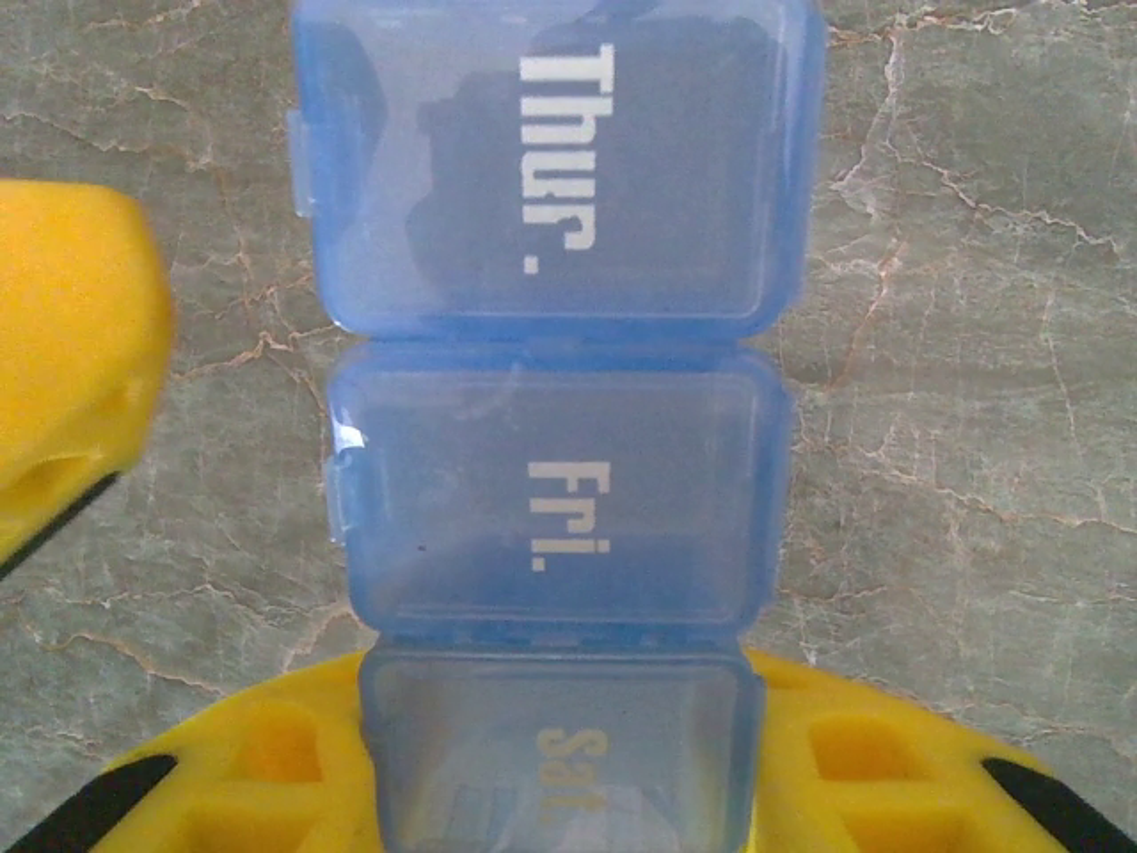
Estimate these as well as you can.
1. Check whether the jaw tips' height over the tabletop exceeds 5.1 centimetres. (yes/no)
Yes
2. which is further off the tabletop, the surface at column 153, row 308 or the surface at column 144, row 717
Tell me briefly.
The surface at column 153, row 308 is higher.
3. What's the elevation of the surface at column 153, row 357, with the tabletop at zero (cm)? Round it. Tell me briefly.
It's 14 centimetres up.
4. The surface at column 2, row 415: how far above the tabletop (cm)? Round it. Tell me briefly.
It's 15 centimetres up.
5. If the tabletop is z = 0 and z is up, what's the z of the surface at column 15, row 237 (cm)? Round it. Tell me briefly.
It's 14 centimetres up.
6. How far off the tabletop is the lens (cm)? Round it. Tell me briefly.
The camera is at 19 centimetres.
